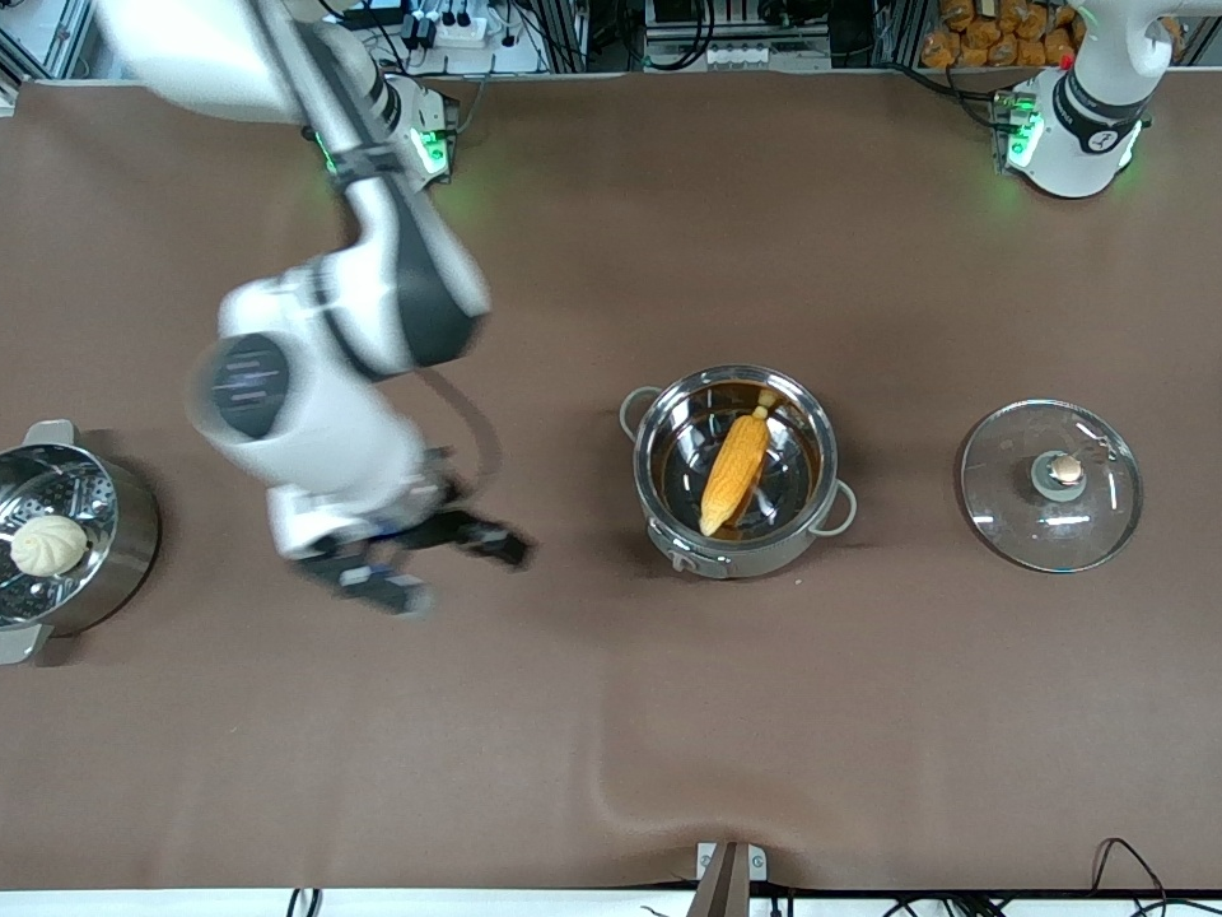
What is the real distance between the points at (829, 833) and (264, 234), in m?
1.157
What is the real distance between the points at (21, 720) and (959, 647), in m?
1.151
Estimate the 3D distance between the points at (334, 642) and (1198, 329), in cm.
123.7
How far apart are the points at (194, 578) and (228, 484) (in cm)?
12.9
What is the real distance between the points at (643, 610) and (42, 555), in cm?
75.8
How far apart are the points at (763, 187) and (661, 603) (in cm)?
64.1
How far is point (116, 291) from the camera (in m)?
1.239
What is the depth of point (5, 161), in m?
1.314
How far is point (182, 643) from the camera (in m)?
1.055
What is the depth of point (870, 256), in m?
1.229
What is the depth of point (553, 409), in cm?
115.7
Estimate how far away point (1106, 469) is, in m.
1.109
